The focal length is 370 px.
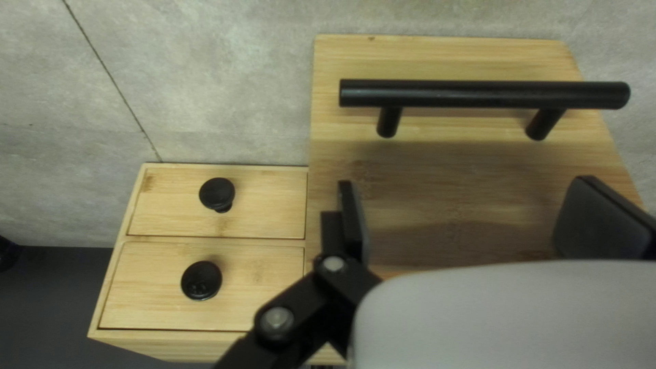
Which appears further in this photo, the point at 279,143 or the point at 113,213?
the point at 113,213

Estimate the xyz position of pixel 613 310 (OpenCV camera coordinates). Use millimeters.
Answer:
(56, 24, 71)

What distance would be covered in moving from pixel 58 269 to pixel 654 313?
75.5 centimetres

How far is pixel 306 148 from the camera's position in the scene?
34.7cm

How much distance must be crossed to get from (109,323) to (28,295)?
1.449ft

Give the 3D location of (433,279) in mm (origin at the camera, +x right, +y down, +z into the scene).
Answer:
(23, 20, 80)

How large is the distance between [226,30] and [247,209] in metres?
0.157

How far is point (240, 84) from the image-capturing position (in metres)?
0.277

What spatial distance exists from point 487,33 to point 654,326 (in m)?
0.206

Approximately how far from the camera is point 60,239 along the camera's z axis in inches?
23.65

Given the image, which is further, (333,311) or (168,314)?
(168,314)

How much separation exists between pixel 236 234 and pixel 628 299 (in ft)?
0.940

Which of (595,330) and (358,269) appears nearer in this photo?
(595,330)

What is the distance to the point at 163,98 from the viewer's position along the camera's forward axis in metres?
0.294

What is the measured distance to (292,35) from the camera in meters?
0.236

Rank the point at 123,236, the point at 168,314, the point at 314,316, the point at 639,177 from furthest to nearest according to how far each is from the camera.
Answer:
the point at 639,177 → the point at 123,236 → the point at 168,314 → the point at 314,316

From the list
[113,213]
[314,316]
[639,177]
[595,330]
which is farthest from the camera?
[113,213]

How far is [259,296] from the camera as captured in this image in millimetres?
298

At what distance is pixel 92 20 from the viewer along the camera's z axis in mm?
232

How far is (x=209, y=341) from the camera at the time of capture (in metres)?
0.287

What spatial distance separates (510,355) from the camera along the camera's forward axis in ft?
0.210

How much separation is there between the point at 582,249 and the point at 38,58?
0.345m

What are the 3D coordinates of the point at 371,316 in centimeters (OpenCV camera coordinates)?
(0.9, 2.6, 7.4)
